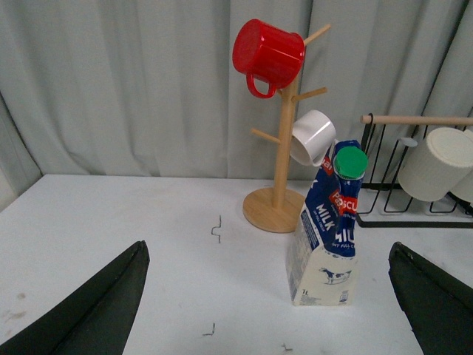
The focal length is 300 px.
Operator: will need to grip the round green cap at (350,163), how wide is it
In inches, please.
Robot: 1.2 inches
